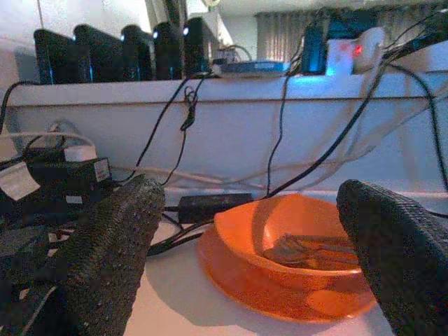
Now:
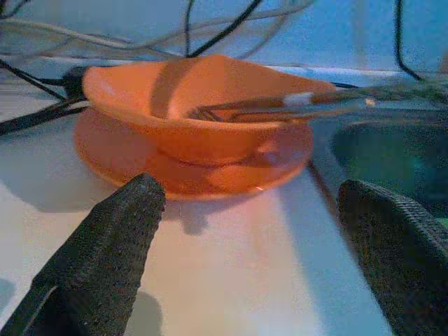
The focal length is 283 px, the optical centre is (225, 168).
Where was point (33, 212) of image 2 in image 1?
[187, 326]
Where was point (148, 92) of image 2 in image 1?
[250, 226]
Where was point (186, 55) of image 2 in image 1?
[268, 188]
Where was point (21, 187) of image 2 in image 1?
[172, 304]
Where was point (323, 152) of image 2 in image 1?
hidden
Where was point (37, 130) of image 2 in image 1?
[167, 253]
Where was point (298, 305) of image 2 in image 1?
out of view
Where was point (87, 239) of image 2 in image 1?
on the gripper
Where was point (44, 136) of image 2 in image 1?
[174, 259]
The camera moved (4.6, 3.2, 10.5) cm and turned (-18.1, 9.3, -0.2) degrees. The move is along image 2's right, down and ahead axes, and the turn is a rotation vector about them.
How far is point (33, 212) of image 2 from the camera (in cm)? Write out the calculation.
In image 1: (187, 326)
Lens distortion: small
Corrected for the turn = (187, 326) rotated by (18.1, -9.3, 0.2) degrees = (145, 226)
Shift in x = 145 - 33 = 112 px
Pixels from centre = 145 - 225 = -80 px
Depth = (focal length * move right - pixels from centre * move ahead) / shift = (283 * 4.6 - (-80) * 10.5) / 112 = (1301.8 - (-840)) / 112 = 2141.8 / 112 = 19.1 cm
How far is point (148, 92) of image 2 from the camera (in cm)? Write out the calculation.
In image 1: (250, 226)
Lens distortion: small
Corrected for the turn = (250, 226) rotated by (18.1, -9.3, 0.2) degrees = (204, 135)
Shift in x = 204 - 148 = 56 px
Pixels from centre = 204 - 225 = -21 px
Depth = (focal length * move right - pixels from centre * move ahead) / shift = (283 * 4.6 - (-21) * 10.5) / 56 = (1301.8 - (-220.5)) / 56 = 1522.3 / 56 = 27.2 cm
